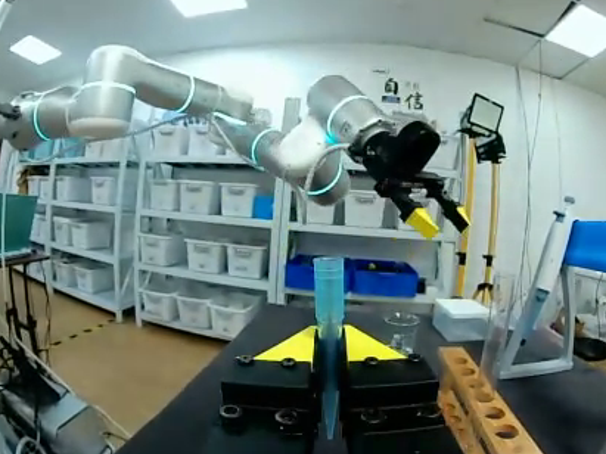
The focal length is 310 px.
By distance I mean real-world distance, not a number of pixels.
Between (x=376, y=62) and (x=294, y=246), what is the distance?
1.761m

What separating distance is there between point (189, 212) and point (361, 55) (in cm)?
198.5

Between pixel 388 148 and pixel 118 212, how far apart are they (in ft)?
8.024

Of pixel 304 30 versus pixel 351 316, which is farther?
pixel 304 30

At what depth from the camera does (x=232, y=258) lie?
217.9 centimetres

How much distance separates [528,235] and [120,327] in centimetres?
355.4

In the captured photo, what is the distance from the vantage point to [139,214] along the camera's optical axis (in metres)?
2.236

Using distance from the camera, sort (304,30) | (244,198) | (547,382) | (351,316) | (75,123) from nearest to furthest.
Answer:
(547,382), (75,123), (351,316), (244,198), (304,30)

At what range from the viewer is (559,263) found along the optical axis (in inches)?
13.07

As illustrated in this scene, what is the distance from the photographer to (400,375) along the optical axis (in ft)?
0.263

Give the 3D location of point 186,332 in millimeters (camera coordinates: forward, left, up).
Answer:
(2303, 955, -851)

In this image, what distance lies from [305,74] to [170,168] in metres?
1.504

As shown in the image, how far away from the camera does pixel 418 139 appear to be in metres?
0.399

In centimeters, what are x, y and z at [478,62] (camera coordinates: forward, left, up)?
(226.8, -160.7, 153.9)

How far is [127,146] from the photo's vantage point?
2.240 metres

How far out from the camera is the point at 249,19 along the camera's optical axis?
2.239 meters

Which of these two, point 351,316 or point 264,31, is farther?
point 264,31

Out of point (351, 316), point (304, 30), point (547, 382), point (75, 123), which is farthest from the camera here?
point (304, 30)

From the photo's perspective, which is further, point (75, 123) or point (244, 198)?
point (244, 198)

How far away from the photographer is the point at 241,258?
2165 mm

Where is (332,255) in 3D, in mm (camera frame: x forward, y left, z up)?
(2525, -238, -234)

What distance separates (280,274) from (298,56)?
1.934 metres

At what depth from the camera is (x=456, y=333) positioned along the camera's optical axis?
0.578 metres
